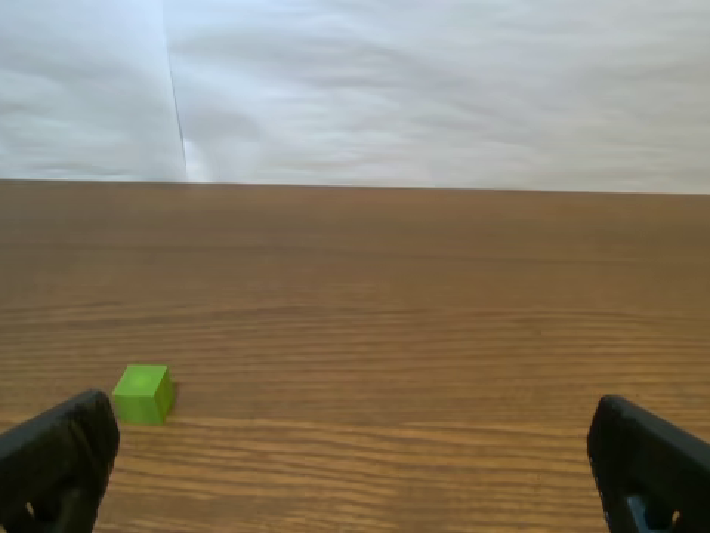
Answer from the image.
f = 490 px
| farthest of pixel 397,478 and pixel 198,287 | pixel 198,287 |
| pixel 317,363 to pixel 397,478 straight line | 11.0 centimeters |
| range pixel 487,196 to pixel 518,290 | 21.6 centimeters |
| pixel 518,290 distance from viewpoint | 44.9 centimeters |
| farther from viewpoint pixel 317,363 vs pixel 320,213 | pixel 320,213 |
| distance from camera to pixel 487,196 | 63.1 centimeters |
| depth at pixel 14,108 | 59.9 centimeters |
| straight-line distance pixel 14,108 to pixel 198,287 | 39.0 centimeters |
